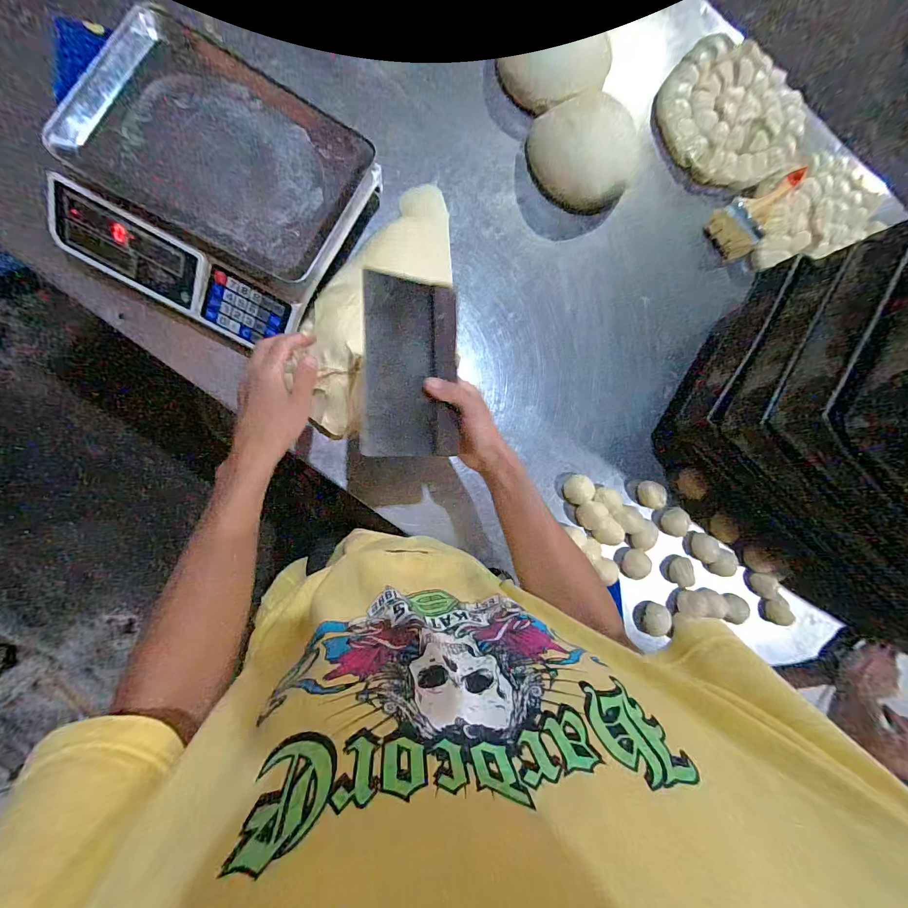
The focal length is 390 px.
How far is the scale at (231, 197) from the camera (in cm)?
50.5
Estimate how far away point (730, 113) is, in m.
0.71
